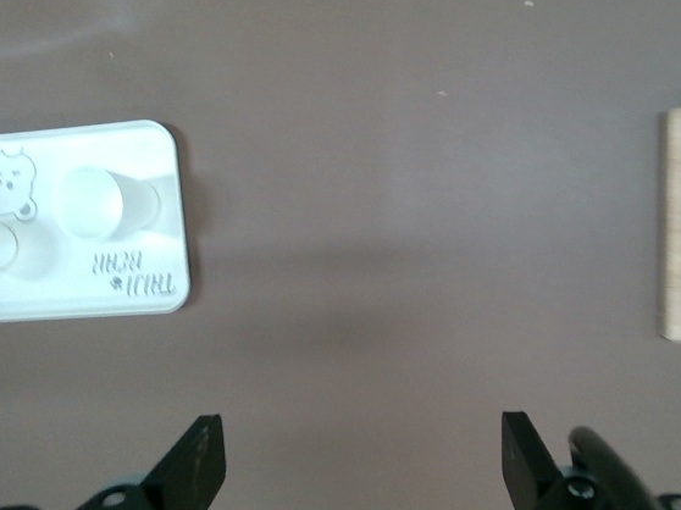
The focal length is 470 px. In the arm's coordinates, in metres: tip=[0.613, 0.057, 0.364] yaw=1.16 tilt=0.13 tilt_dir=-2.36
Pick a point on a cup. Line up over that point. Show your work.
Cup: pixel (101, 204)
Spot straight below the gripper: (420, 279)
Gap right in the image ≈ -0.317 m
Gap up in the image ≈ 0.086 m
Image right, in the arm's axes = (cos(yaw), sin(yaw)) = (cos(1.16), sin(1.16)) = (0.399, 0.917)
Image up, in the arm's axes = (-sin(yaw), cos(yaw)) = (-0.917, 0.399)
Move = gap right · image right + gap up · image up = -0.317 · (0.399, 0.917) + 0.086 · (-0.917, 0.399) = (-0.205, -0.256) m
Target = tip + move = (0.613, 0.057) + (-0.205, -0.256) = (0.408, -0.199) m
Length of the move = √((-0.205)² + (-0.256)²) = 0.328 m
Already lined up (within 0.02 m)? 0.328 ≥ 0.02, so no
